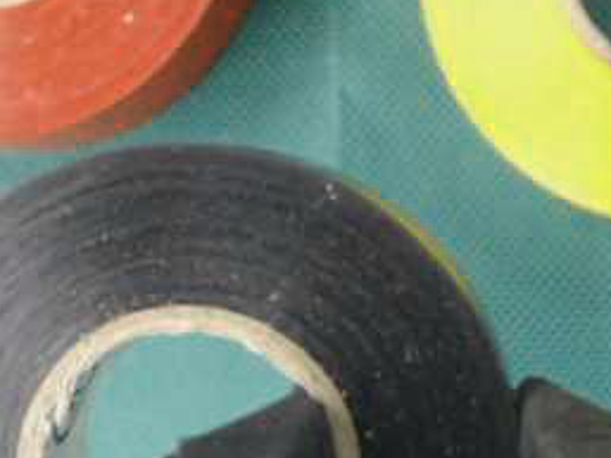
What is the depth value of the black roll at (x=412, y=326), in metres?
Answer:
0.152 metres from the camera.
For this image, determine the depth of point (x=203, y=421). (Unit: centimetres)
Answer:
That's 24.0 centimetres.
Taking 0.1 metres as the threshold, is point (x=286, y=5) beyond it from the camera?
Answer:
Yes.
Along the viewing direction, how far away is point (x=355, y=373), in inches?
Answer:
Maybe 6.0 inches.
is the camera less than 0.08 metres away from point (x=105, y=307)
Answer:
No.
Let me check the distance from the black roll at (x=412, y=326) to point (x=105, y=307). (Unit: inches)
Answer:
Roughly 1.2 inches in a straight line.
